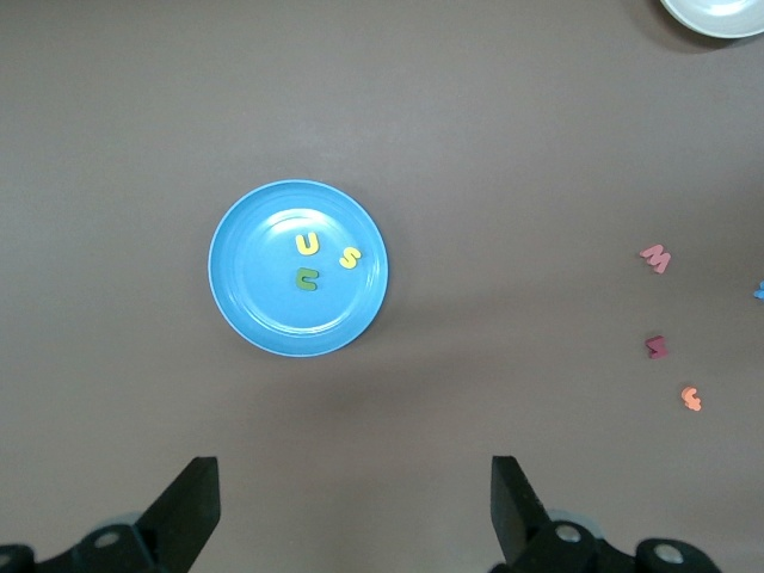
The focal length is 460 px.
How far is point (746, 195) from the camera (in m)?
0.55
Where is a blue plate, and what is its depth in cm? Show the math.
Location: (299, 256)
Opposite edges: (209, 268), (387, 268)
Apparent size = 387 - 209 = 178 px
True size ~ 19.7 cm
Depth = focal length * true size / apparent size = 460 * 19.7 / 178 = 50.9 cm
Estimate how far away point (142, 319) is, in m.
0.54
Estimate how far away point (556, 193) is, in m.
0.54
